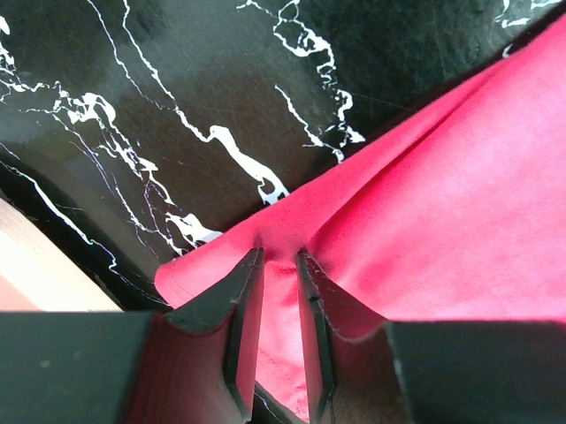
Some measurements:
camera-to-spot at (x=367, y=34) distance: 9.5 cm.
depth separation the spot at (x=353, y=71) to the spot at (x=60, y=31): 3.4 cm.
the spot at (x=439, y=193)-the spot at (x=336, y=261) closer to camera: The spot at (x=439, y=193).
